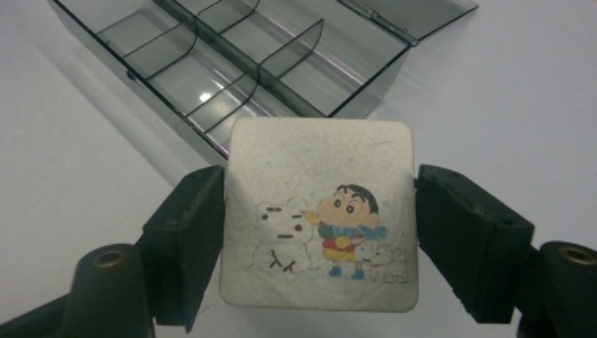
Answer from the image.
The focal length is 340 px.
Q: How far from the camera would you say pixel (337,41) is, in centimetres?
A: About 25.1 centimetres.
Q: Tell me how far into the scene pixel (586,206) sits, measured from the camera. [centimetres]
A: About 20.4 centimetres.
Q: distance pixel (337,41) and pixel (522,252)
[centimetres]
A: About 21.4 centimetres.
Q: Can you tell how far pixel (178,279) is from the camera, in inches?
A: About 2.6 inches.
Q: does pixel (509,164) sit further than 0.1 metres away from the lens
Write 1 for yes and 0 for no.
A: 1
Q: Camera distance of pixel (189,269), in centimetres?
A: About 6.9 centimetres.
